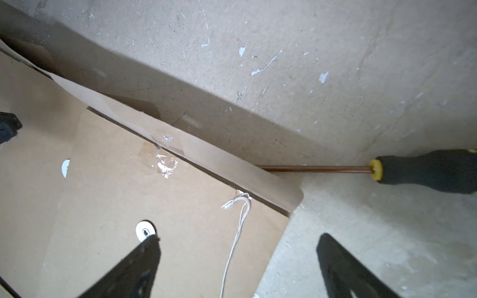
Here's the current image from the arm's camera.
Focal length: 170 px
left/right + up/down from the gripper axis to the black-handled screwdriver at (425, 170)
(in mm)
right: 115 and up: 31
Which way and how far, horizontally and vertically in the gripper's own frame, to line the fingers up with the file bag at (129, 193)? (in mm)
left: 120 and down: 36
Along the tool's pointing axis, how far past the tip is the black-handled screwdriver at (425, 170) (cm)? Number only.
2.5
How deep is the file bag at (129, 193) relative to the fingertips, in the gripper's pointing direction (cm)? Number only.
8.1
